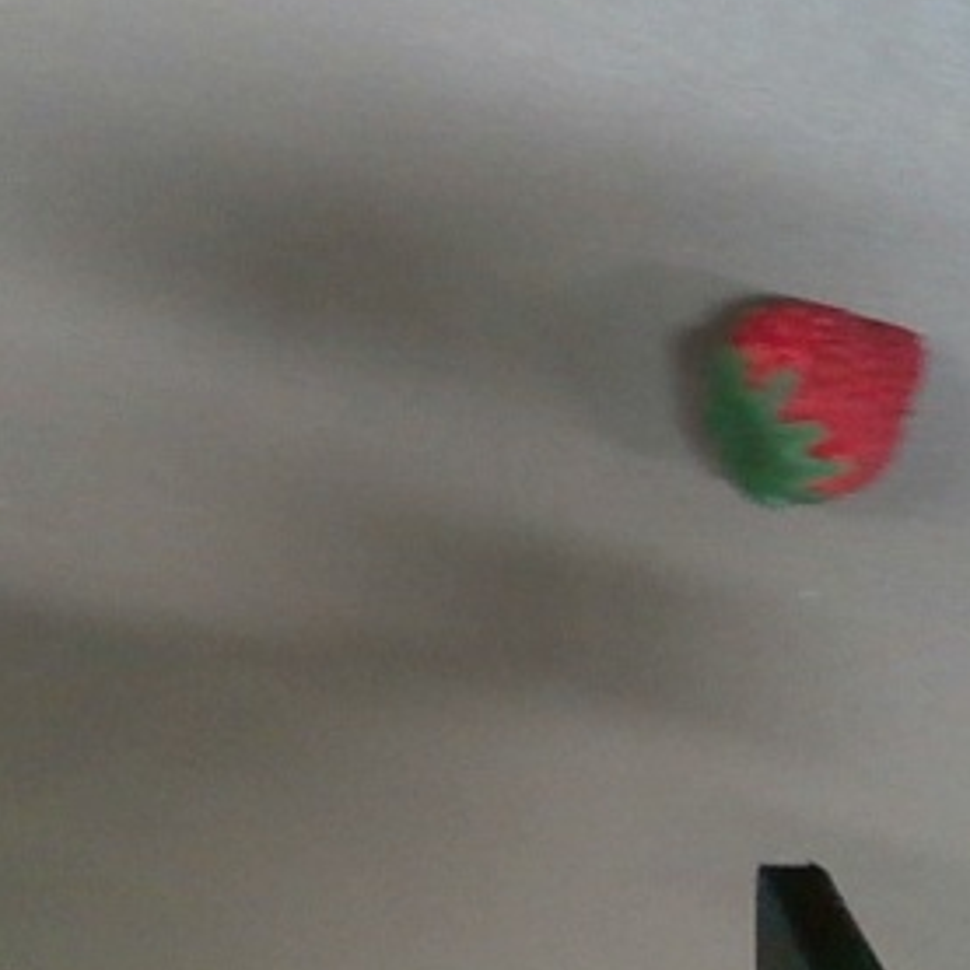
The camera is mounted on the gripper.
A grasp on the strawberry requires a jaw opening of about 3.1 centimetres.
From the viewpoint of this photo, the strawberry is 20.5 centimetres away.
